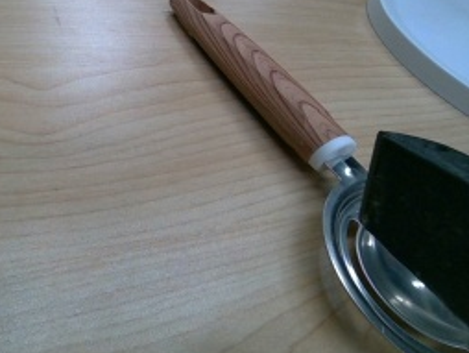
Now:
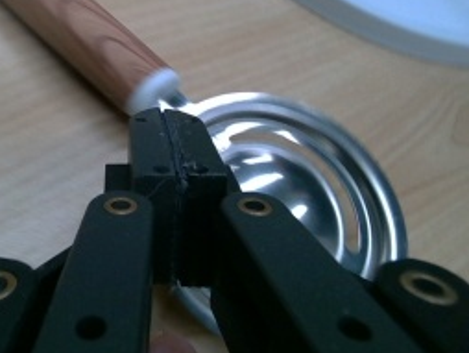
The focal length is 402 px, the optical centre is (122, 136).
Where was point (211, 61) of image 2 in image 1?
hidden
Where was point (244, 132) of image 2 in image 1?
hidden
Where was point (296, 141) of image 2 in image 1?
out of view
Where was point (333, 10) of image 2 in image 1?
out of view
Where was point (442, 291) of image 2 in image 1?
on the gripper
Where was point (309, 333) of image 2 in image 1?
on the gripper
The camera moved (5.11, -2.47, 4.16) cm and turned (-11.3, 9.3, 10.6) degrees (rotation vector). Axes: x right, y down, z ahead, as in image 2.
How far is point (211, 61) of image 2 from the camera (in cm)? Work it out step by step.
Match in image 1: hidden, so can't triangulate
Depth by eye ≈ 15.7 cm
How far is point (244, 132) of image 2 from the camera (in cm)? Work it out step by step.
Match in image 1: hidden, so can't triangulate
Depth by eye ≈ 13.2 cm
